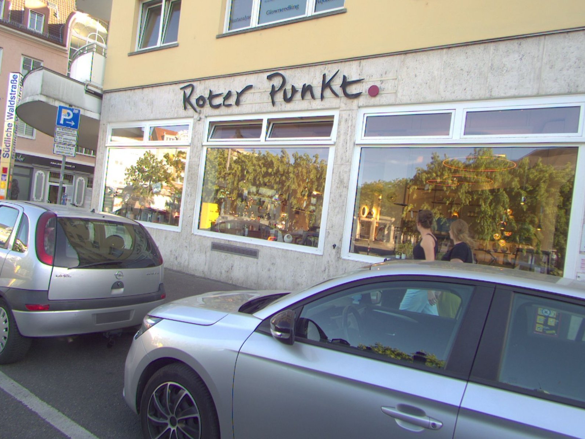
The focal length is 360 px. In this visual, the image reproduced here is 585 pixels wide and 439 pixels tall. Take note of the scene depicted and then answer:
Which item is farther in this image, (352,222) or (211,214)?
(211,214)

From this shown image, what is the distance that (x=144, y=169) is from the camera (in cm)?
1112

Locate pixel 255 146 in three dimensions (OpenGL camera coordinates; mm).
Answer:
(-770, 1449, -7526)

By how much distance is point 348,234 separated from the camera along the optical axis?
646 centimetres

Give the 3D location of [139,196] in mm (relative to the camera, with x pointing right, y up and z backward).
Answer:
(-4231, 622, -9844)

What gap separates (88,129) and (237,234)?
280 inches

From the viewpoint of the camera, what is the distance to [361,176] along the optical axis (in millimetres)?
6654

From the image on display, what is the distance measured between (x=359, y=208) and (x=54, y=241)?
5066 mm

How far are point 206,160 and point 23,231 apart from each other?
5.03 meters

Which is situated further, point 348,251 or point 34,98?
point 34,98

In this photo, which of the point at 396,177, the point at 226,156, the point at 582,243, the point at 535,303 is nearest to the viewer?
the point at 535,303

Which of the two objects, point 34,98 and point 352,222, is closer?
point 352,222

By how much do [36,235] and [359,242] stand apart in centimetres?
485

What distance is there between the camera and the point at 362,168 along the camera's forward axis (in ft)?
22.3

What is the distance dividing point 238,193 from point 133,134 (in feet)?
31.2

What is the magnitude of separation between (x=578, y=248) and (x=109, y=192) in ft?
34.2

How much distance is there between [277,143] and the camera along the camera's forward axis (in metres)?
7.21

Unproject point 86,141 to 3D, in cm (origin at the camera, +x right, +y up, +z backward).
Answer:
(-818, 296, -1405)

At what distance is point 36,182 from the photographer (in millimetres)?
23309

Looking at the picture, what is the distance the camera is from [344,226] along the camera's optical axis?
646 cm

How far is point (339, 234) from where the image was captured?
21.3 ft

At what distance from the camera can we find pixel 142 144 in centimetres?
920

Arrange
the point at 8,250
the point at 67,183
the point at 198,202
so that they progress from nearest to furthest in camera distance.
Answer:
the point at 8,250, the point at 198,202, the point at 67,183
